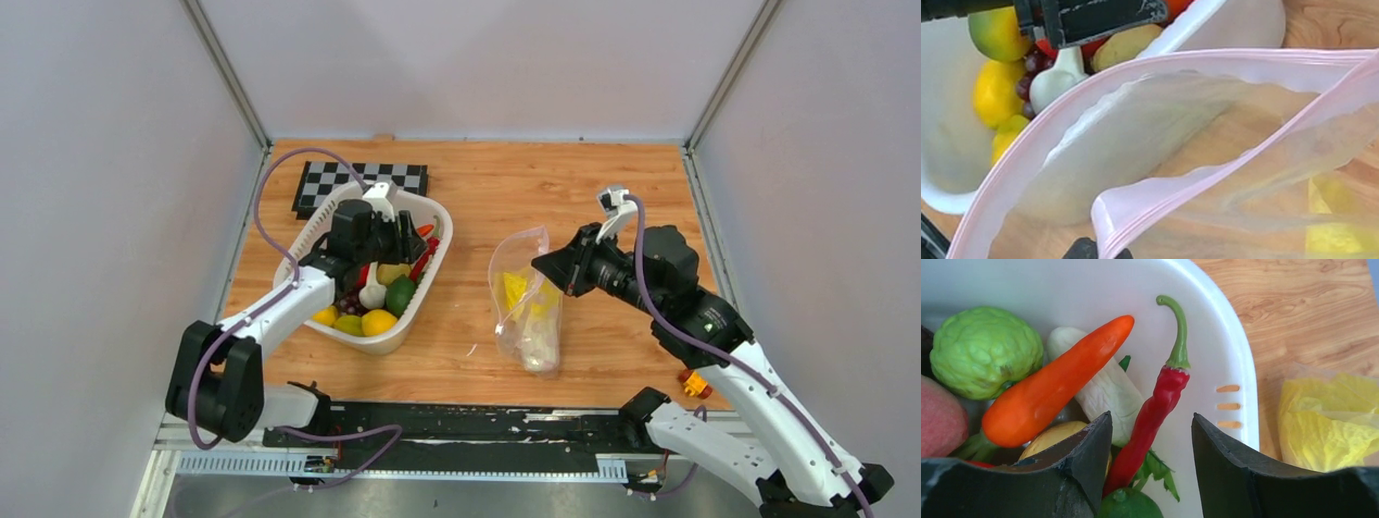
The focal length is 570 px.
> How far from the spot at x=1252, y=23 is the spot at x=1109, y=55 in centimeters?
13.3
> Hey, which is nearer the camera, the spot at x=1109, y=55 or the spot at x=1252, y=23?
spot at x=1252, y=23
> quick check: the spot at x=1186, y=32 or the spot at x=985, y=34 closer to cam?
spot at x=1186, y=32
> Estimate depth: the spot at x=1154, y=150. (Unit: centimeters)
49.2
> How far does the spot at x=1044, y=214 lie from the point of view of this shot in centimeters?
51.5
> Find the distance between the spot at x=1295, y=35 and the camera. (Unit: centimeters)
50.7
